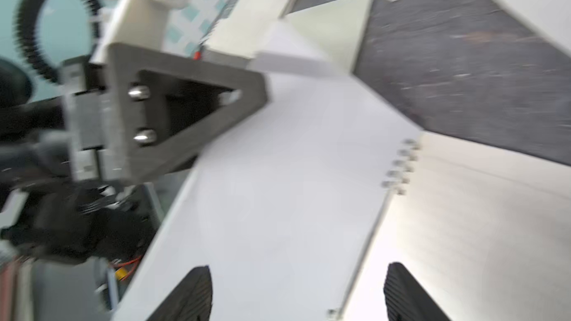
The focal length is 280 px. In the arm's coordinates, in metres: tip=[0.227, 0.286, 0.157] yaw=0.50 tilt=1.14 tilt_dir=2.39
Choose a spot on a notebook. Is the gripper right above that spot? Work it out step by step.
Notebook: at (545, 249)
Spot straight below the gripper: (415, 311)
Offset right in the picture ≈ 0.086 m
Offset up in the picture ≈ 0.030 m
Picture right, in the arm's axes = (cos(yaw), sin(yaw)) = (cos(0.50), sin(0.50)) = (0.878, 0.479)
Picture up, in the arm's axes = (-sin(yaw), cos(yaw)) = (-0.479, 0.878)
Move = offset right × picture right + offset up × picture up = 0.086 × (0.878, 0.479) + 0.030 × (-0.479, 0.878) = (0.061, 0.068) m
New position = tip + move = (0.227, 0.286) + (0.061, 0.068) = (0.288, 0.354) m
Length of the move = √(0.061² + 0.068²) = 0.091 m
Lined up (within 0.02 m)? 0.091 ≥ 0.02, so no
